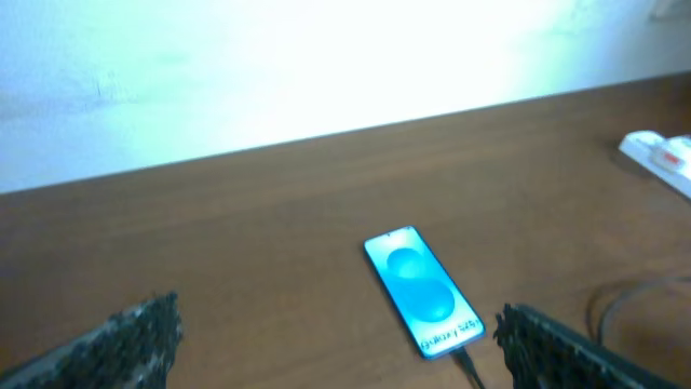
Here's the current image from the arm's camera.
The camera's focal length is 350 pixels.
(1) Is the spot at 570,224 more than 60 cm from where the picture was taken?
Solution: no
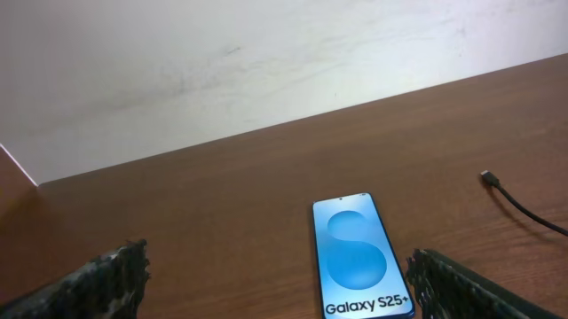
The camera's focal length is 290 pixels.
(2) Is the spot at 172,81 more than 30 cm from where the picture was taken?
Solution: yes
